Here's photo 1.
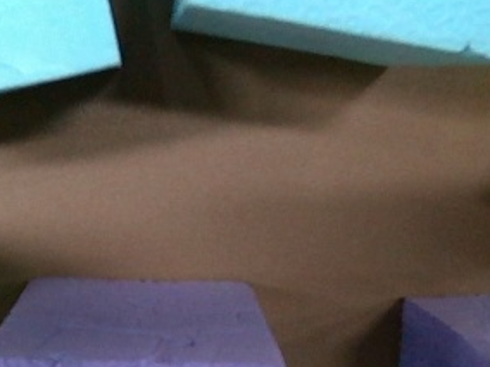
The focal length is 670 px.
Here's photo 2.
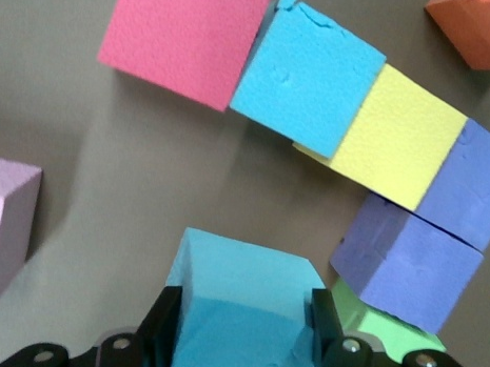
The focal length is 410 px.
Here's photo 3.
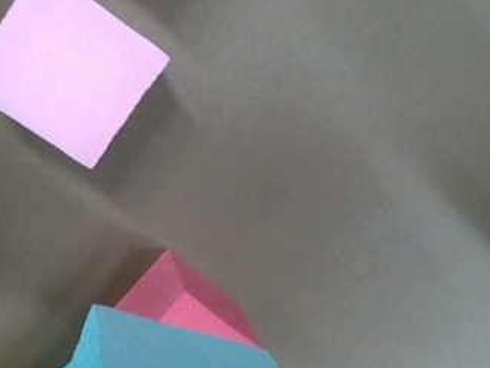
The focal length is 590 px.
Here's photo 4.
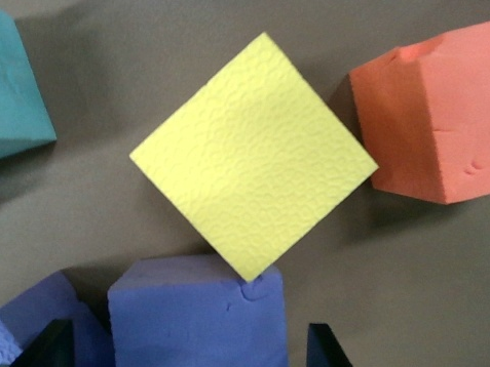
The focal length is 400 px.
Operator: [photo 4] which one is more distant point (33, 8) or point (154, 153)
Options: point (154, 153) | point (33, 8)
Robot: point (33, 8)
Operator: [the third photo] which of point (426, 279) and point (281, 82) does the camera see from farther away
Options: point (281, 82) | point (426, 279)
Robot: point (426, 279)
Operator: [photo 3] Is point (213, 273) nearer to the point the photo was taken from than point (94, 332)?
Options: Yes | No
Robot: No
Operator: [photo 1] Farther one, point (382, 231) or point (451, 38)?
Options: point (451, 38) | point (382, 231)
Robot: point (382, 231)
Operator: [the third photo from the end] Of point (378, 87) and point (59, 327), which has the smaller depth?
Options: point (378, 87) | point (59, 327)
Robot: point (378, 87)
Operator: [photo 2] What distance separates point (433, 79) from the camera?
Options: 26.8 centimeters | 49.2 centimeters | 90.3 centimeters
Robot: 26.8 centimeters
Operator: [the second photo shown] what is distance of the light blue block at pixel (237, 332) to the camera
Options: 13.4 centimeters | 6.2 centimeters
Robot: 13.4 centimeters
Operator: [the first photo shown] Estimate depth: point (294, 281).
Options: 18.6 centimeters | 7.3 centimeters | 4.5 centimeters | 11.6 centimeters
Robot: 18.6 centimeters
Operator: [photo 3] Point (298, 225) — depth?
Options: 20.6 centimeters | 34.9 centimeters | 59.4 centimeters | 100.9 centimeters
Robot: 34.9 centimeters
